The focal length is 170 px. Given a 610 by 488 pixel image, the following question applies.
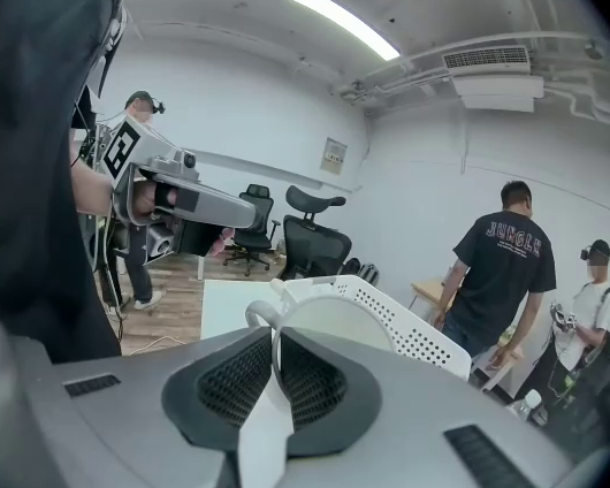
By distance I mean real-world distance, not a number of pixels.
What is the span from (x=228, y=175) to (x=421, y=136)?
3.077 metres

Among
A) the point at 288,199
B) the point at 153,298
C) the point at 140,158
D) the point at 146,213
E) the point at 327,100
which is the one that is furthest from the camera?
the point at 327,100

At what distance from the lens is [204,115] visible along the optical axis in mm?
1792

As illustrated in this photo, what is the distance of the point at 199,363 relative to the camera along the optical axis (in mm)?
57

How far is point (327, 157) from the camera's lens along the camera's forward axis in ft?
9.611

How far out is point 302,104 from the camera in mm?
2362

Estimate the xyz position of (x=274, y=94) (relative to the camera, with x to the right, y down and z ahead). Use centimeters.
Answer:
(-38.7, -226.5, 211.6)

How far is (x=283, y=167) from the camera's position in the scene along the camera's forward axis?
263.1 centimetres

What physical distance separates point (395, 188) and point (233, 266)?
2861mm

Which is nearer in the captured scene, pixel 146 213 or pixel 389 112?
pixel 146 213

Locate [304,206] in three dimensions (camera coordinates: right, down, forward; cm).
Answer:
(-0.1, -21.1, 97.4)

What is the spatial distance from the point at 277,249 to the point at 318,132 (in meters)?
2.157

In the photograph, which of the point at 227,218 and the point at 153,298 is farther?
the point at 153,298

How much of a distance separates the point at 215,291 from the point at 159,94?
2.798 metres

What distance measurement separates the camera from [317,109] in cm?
250.7

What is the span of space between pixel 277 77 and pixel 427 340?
3.294 m

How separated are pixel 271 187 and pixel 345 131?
1.779 meters

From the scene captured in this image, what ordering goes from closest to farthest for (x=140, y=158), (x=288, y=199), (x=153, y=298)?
(x=140, y=158) < (x=288, y=199) < (x=153, y=298)

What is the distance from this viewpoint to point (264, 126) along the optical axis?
2.239m

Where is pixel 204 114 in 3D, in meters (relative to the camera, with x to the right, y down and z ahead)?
(-1.320, -1.795, 1.785)

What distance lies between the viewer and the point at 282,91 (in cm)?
214.6

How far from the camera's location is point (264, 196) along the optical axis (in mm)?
2509
